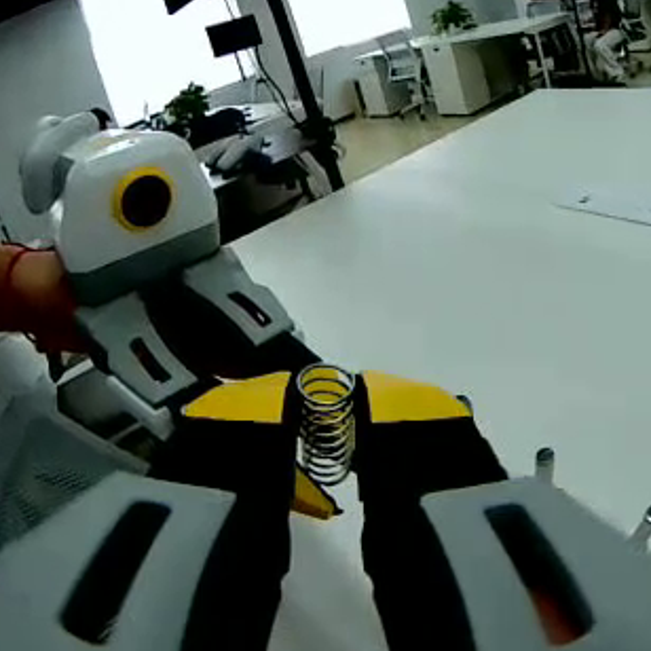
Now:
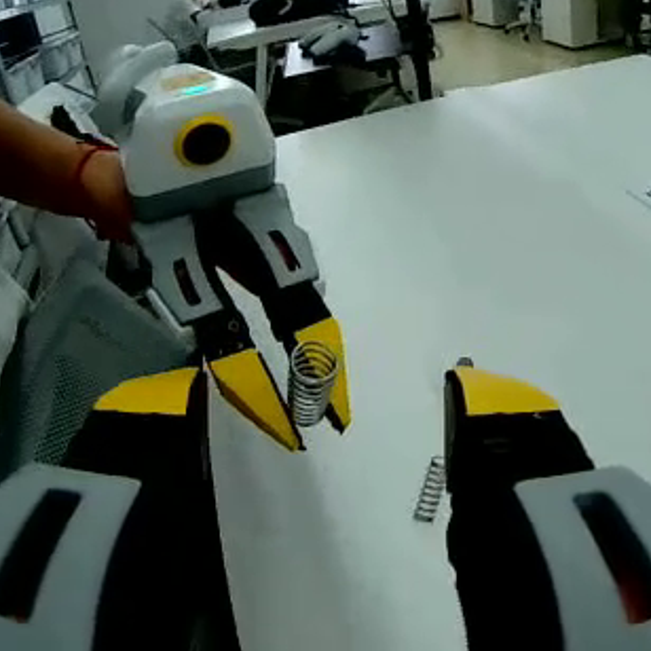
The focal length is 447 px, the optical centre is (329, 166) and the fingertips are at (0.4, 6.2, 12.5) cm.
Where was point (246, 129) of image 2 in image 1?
[185, 182]
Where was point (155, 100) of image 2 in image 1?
[85, 158]
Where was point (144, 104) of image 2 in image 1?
[74, 167]
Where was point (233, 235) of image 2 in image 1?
[190, 306]
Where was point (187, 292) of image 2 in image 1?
[152, 370]
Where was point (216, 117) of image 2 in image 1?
[153, 168]
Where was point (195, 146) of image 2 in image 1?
[135, 206]
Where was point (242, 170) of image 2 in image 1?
[186, 231]
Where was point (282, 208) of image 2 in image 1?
[235, 270]
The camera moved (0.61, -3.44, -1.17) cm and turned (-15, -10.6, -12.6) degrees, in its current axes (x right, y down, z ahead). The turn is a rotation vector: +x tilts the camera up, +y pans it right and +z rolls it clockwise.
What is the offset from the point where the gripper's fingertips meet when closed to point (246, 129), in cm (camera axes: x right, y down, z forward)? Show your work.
In image 1: (185, 182)
Lens distortion: small
With the camera's turn undone = (185, 182) rotated by (15, 10.6, 12.6) degrees = (282, 43)
Shift in y = 43 − 129 = -86 px
Pixels from centre = 43 − 166 = -123 px
Depth = (focal length × move down − pixels from centre × move ahead) ÷ shift = (447 × (-3.44) − (-123) × (-1.17)) ÷ (-86) = (-1537.68 − 143.91) ÷ (-86) = -1681.59 ÷ (-86) = 19.6 cm
Right of the camera = (x − centre x) × depth ÷ focal length = (246 − 329) × 19.6 ÷ 447 = -3.6 cm
Down from the camera = (y − centre y) × depth ÷ focal length = (129 − 166) × 19.6 ÷ 447 = -1.6 cm
Offset = (right, down, depth) − fingertips = (-3.6, -1.6, 19.6) − (0.4, 6.2, 12.5) = (-4.0, -7.8, 7.1) cm
Between the fingers? no
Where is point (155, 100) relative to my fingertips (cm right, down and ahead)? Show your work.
In image 1: (85, 158)
Lens distortion: noticeable, but triangulation still works here
With the camera's turn undone = (85, 158) rotated by (15, 10.6, 12.6) degrees = (194, 0)
Shift in y = 0 − 100 = -100 px
Pixels from centre = 0 − 166 = -166 px
Depth = (focal length × move down − pixels from centre × move ahead) ÷ shift = (447 × (-3.44) − (-166) × (-1.17)) ÷ (-100) = (-1537.68 − 194.22) ÷ (-100) = -1731.9 ÷ (-100) = 17.3 cm
Right of the camera ≈ -7.2 cm
Down from the camera ≈ -2.7 cm
Offset = (right, down, depth) − fingertips = (-7.2, -2.7, 17.3) − (0.4, 6.2, 12.5) = (-7.6, -8.9, 4.8) cm
Between the fingers? no
